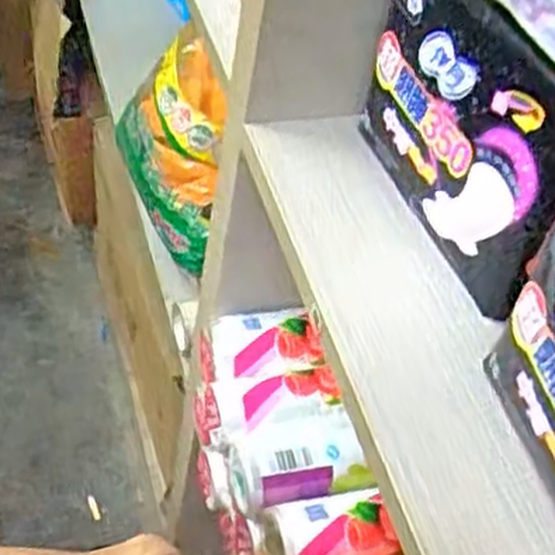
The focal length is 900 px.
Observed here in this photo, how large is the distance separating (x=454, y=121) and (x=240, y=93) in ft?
0.502

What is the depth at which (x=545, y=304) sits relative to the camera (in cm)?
37.0

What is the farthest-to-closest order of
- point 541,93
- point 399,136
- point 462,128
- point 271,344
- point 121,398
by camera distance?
point 121,398 → point 271,344 → point 399,136 → point 462,128 → point 541,93

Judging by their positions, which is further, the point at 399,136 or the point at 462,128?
the point at 399,136

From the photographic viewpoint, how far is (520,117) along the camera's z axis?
40.1cm

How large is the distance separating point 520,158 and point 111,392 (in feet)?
2.907

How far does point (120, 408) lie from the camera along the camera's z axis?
3.943 ft

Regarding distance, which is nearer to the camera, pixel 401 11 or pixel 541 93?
pixel 541 93

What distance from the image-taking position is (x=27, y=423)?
118.3cm

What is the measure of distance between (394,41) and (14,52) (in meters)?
1.190

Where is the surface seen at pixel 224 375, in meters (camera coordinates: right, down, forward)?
(-0.038, 0.071, 0.641)

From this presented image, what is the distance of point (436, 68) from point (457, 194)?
0.199 feet

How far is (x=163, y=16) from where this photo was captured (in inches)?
47.21

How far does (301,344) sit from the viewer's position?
653mm

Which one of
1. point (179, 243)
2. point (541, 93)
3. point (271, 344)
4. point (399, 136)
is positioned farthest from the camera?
point (179, 243)

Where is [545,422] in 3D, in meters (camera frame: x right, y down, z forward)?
(0.110, 0.060, 0.382)

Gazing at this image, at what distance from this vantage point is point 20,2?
140.9 cm

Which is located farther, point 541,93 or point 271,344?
point 271,344

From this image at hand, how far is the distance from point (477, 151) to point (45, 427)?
895mm

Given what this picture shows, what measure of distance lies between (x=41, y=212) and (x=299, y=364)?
0.794 m

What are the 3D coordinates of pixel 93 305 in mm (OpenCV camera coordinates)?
(-256, 39, 1231)

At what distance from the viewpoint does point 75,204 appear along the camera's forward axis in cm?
124.0

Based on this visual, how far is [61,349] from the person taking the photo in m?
1.223
